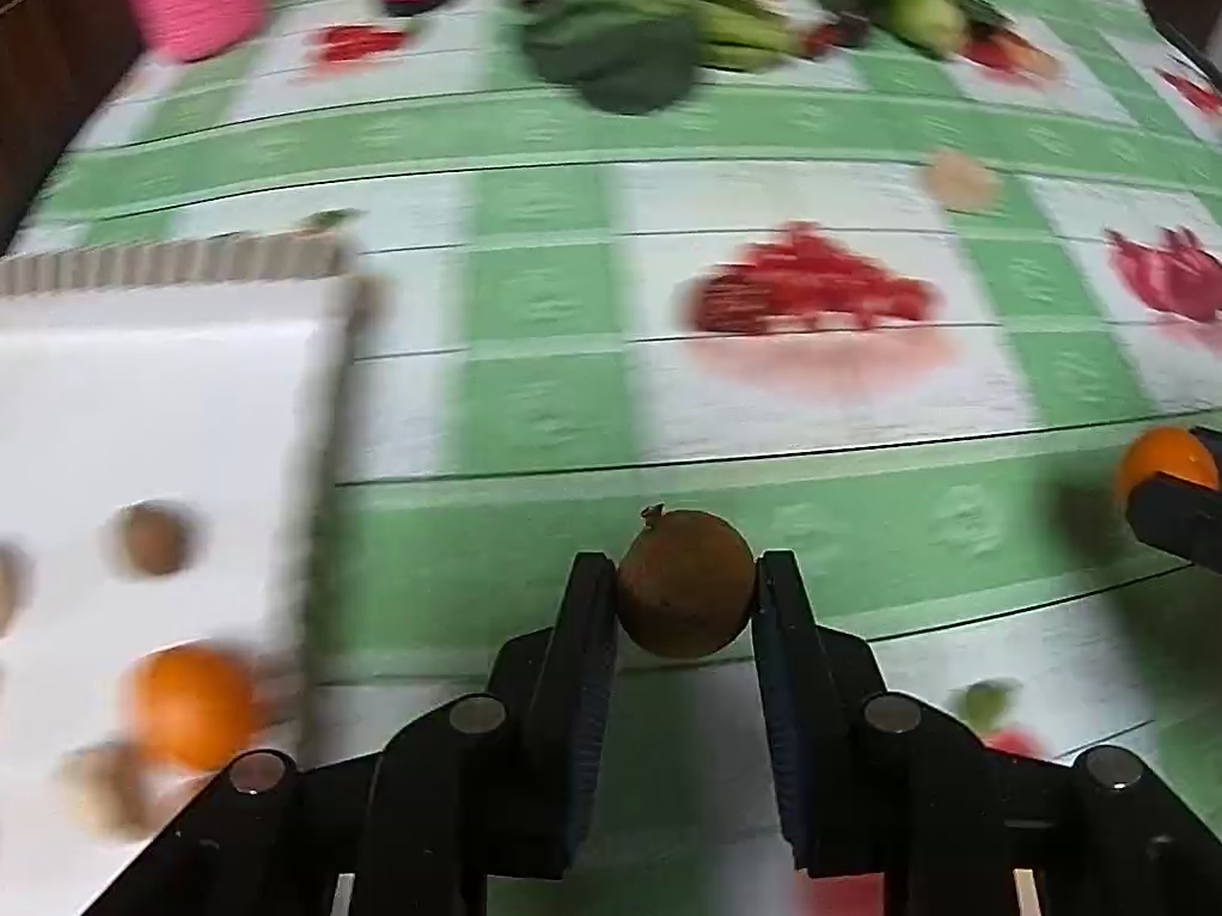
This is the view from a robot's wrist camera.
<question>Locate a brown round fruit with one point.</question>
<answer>(x=685, y=582)</answer>
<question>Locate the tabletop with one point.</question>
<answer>(x=958, y=559)</answer>
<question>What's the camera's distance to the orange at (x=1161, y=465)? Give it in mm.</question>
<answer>Around 159 mm</answer>
